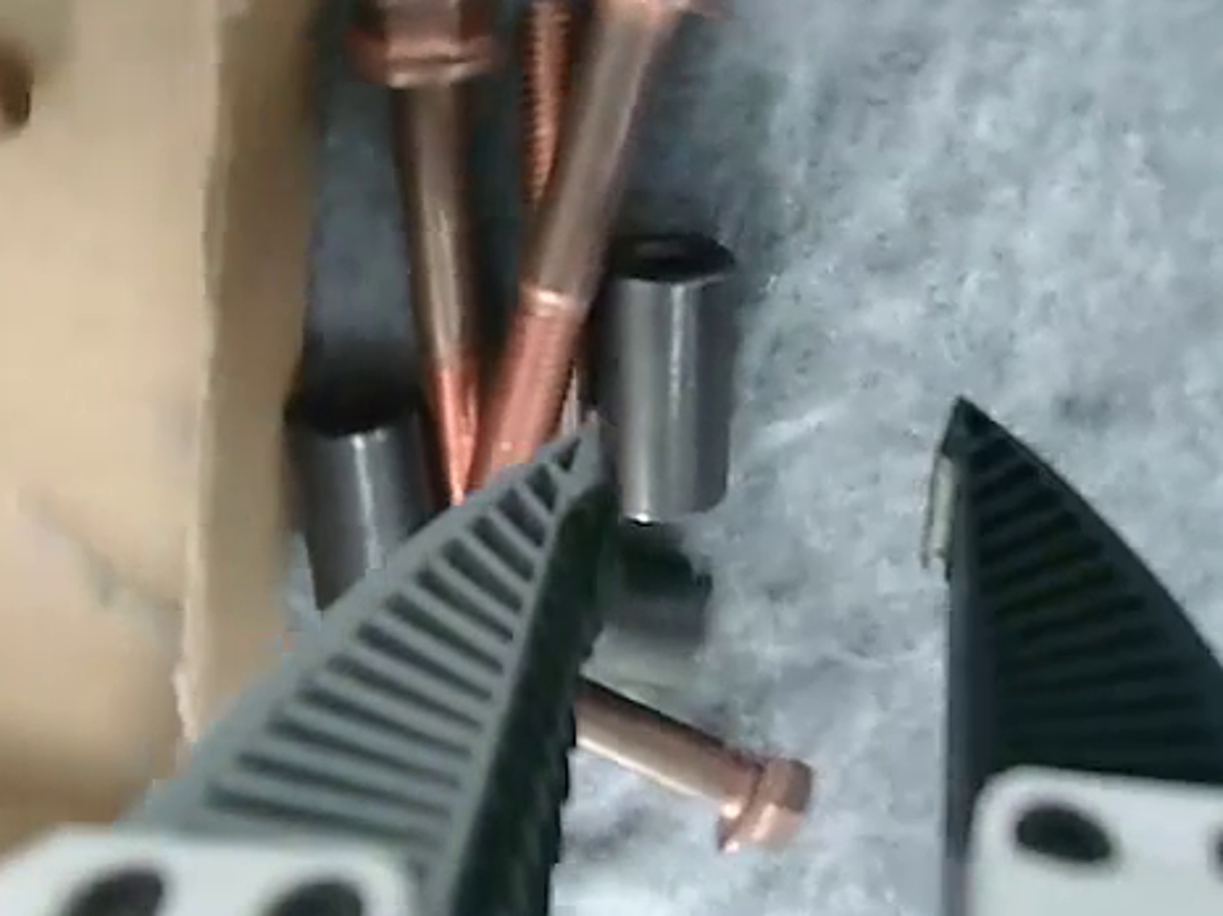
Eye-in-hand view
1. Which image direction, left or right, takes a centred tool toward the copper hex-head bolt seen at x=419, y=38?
left
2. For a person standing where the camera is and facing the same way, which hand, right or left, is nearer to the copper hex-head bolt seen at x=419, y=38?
left
